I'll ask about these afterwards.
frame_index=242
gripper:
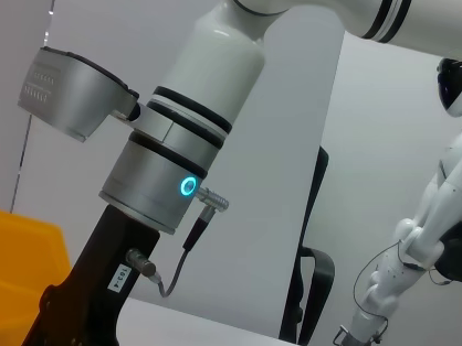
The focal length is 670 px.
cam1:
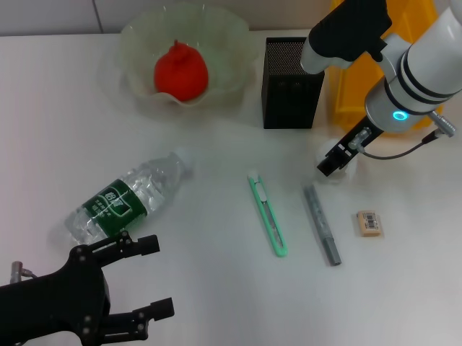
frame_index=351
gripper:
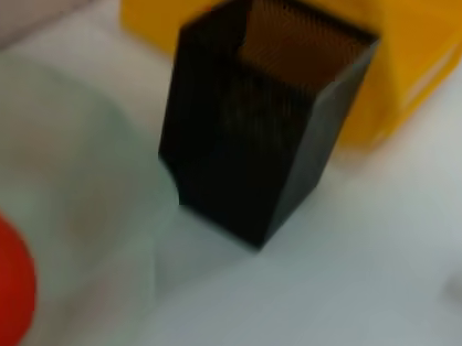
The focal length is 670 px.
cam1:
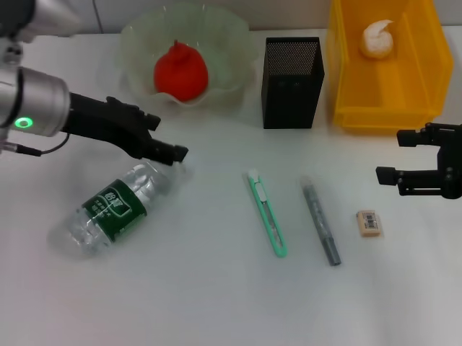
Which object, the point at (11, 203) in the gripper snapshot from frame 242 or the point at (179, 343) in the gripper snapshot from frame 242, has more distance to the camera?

the point at (11, 203) in the gripper snapshot from frame 242

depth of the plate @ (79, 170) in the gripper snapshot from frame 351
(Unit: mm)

approximately 337 mm

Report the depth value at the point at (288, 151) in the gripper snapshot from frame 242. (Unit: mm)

approximately 886 mm

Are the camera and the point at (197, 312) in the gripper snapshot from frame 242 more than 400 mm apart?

yes

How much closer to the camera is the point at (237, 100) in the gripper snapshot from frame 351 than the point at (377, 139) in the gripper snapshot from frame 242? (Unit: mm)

2146 mm

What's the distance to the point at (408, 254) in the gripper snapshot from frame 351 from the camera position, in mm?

approximately 375 mm

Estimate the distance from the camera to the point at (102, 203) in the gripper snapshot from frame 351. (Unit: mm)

approximately 322 mm

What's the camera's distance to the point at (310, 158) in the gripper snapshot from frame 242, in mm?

approximately 884 mm

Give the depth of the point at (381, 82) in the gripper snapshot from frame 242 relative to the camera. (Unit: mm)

approximately 2436 mm

